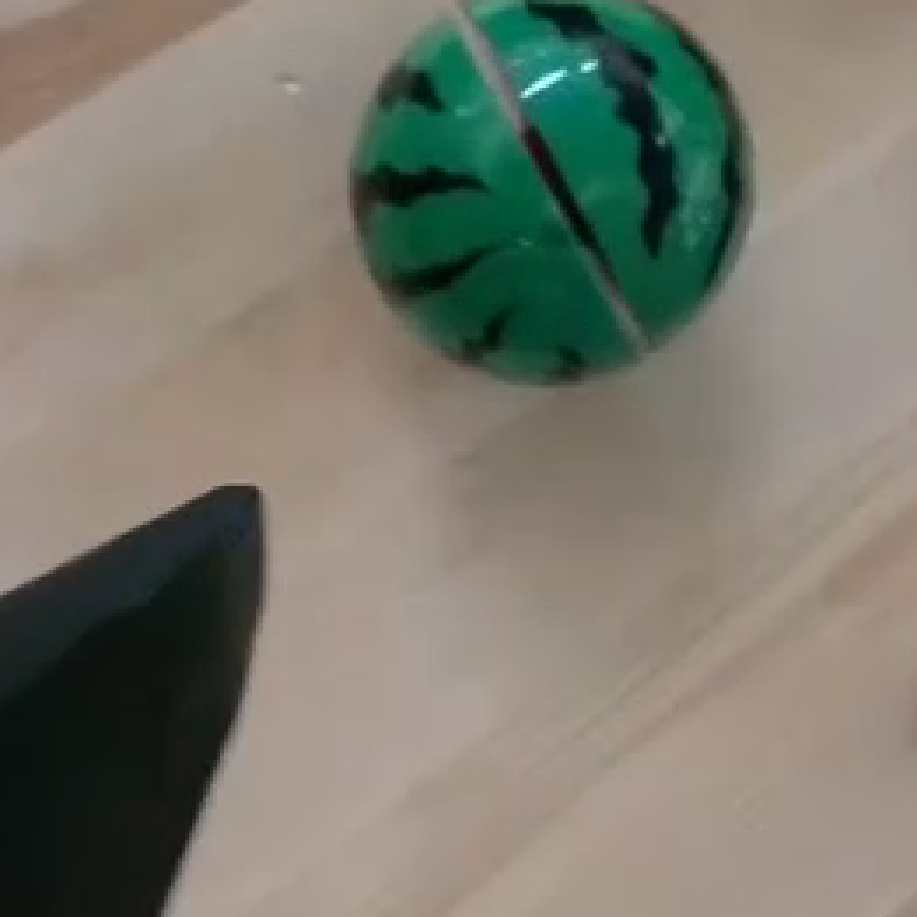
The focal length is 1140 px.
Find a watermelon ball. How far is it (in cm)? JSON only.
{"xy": [554, 152], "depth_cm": 15.2}
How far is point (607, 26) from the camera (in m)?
0.160
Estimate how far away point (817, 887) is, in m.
0.234
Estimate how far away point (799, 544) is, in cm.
22.9
